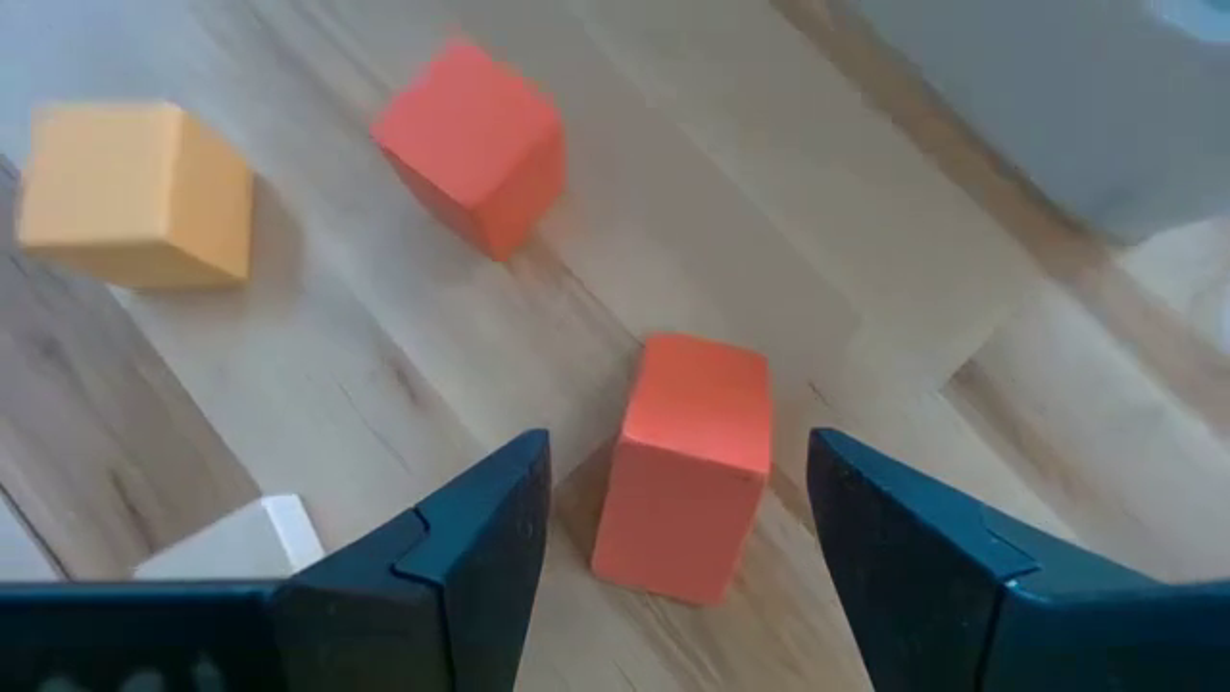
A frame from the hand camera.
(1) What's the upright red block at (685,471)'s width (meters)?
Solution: 0.030 m
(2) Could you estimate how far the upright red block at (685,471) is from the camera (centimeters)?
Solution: 12.0 cm
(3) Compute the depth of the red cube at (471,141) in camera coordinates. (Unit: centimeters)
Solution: 12.8 cm
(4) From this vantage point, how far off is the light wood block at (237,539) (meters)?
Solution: 0.127 m
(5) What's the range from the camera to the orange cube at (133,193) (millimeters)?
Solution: 124 mm
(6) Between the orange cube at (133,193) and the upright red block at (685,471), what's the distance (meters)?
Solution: 0.123 m
